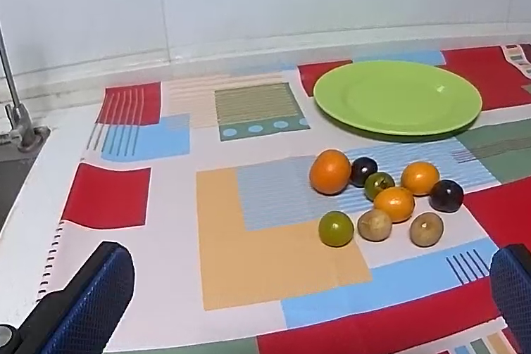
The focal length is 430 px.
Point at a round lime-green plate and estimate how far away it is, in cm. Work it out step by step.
Position in the image: (381, 98)
Edges: (314, 91), (481, 105)
Size in the image = √((481 − 314)² + (105 − 91)²) = 168 px
True size ≈ 21.6 cm
Depth = focal length × true size ÷ size in the image = 430 × 21.6 ÷ 168 = 55.3 cm
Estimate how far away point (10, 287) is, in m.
0.28
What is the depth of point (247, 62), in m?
0.63
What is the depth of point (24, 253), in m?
0.32
